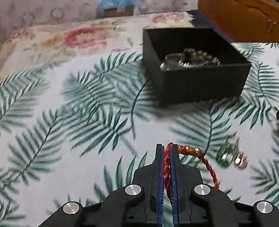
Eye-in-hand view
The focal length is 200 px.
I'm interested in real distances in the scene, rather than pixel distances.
Pixel (122, 135) and pixel (121, 1): distance? A rough figure will do.
About 194 cm.
Which is farther out, pixel (121, 1) or pixel (128, 142)?
The more distant is pixel (121, 1).
Guess how far pixel (186, 66) is from the lens. A rough figure will do.
Its depth is about 27 cm.
Is pixel (149, 57) nearer to the point the photo was taken from than pixel (152, 9)?
yes
How far into the scene is pixel (0, 115), counting from the camera? A rough figure will do.
25 cm or so.
Q: distance between pixel (152, 9) and pixel (128, 142)? A rough figure will do.
213 cm
